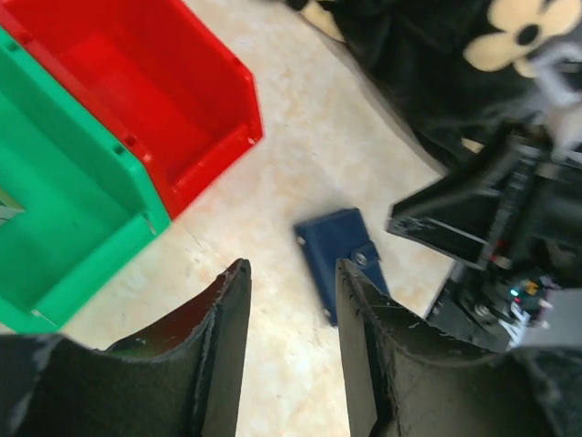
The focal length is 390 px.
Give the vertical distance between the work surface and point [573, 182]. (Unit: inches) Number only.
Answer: 8.1
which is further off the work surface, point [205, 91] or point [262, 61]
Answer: point [205, 91]
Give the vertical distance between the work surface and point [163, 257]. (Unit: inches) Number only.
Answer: 0.0
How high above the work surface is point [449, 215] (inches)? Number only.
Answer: 5.2
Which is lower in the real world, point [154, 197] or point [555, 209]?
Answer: point [154, 197]
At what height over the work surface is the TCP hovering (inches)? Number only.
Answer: 8.0
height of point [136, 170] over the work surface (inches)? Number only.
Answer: 3.2
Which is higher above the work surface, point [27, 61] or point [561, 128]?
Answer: point [561, 128]
